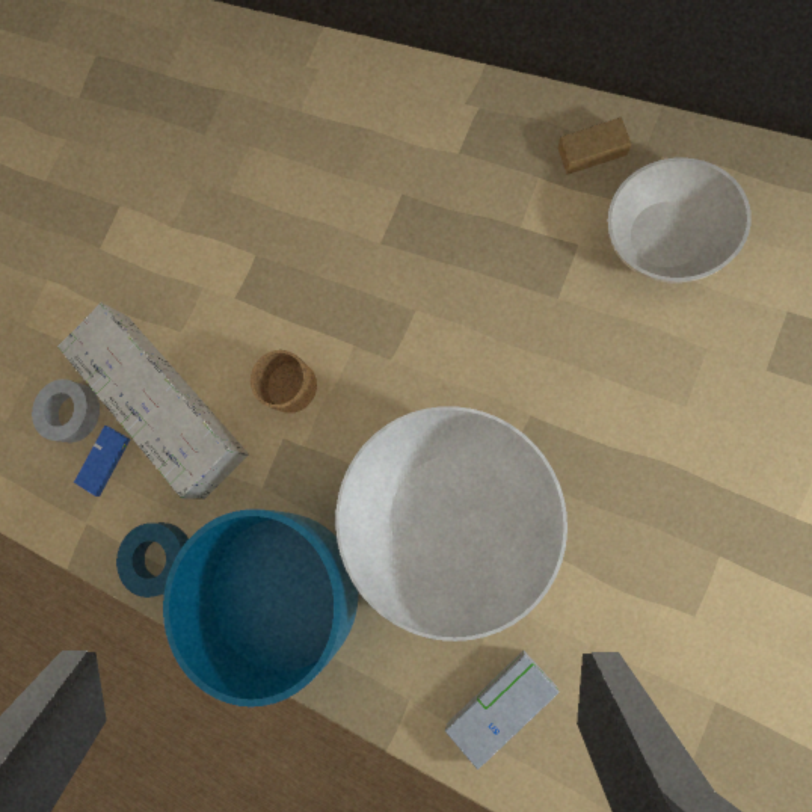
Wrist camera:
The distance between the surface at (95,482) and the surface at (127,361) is 4.7 in.
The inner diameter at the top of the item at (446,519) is 6.2 in.
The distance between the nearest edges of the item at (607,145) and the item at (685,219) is 1.1 in.
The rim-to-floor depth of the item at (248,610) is 2.5 in.
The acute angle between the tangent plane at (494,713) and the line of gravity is 90°.
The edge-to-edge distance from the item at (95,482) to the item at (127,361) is 0.7 in.
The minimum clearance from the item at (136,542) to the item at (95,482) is 2.1 in.
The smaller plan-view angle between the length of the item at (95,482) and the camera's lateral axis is 63°.
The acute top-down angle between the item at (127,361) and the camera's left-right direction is 46°.
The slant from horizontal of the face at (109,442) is 0°.
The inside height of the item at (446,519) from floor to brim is 2.1 in.
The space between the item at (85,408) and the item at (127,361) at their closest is 0.6 in.
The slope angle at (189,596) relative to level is 88°.
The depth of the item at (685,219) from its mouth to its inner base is 1.0 in.
